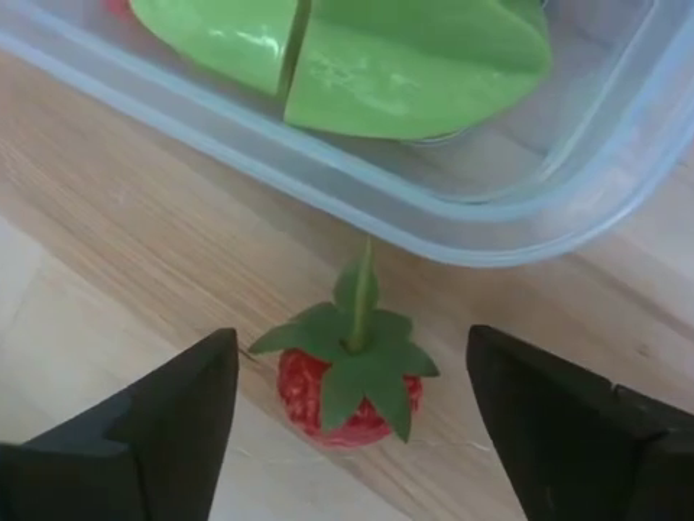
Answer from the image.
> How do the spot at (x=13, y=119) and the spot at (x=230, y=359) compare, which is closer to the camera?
the spot at (x=230, y=359)
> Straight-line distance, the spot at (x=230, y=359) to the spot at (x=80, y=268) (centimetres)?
approx. 6.7 centimeters
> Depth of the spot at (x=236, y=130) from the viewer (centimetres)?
approx. 7.0 centimeters
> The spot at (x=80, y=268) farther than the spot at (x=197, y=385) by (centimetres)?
approx. 5.4 centimeters
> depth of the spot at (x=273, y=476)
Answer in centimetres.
approx. 12.7 centimeters
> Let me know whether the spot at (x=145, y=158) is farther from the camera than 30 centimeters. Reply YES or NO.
NO
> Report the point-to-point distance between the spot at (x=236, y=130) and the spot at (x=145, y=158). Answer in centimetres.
approx. 6.7 centimeters
